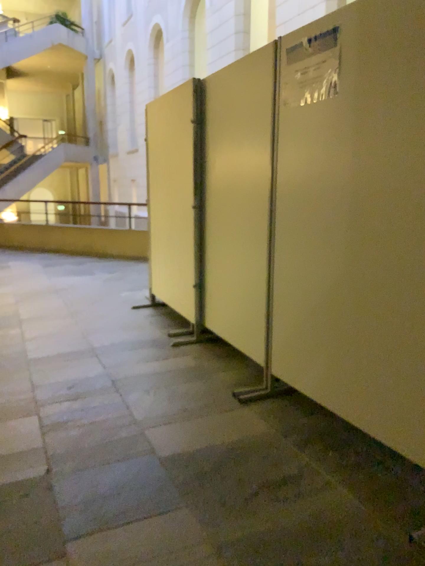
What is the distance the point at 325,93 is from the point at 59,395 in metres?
2.14

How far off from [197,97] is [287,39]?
46.2 inches

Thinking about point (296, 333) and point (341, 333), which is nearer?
point (341, 333)

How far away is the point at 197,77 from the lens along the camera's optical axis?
3451 millimetres

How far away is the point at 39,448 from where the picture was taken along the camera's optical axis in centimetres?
219

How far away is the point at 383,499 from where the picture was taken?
1.85m

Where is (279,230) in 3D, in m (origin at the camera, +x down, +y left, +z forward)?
(-0.25, -0.36, 2.55)

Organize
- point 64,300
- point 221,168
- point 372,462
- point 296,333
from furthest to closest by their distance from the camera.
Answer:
point 64,300, point 221,168, point 296,333, point 372,462

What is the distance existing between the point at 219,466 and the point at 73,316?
8.82 ft

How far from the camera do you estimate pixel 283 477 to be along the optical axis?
1.97 m

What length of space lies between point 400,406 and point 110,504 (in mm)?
1180

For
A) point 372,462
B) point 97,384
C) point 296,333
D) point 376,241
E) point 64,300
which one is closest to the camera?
point 376,241

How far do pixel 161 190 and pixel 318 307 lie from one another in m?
2.31

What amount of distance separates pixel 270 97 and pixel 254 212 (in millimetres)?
640

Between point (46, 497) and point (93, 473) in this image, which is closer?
point (46, 497)

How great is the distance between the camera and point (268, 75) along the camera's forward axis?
8.30ft

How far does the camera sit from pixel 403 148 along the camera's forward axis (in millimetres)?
1758

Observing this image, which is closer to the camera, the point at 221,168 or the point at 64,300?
the point at 221,168

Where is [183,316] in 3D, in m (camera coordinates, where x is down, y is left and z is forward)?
(0.33, 0.23, 3.94)

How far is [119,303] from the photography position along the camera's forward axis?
15.8ft

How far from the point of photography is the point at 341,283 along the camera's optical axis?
213 centimetres

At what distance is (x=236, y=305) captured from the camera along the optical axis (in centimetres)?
311

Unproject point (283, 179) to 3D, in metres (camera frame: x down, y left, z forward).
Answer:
(-0.51, -0.37, 2.47)
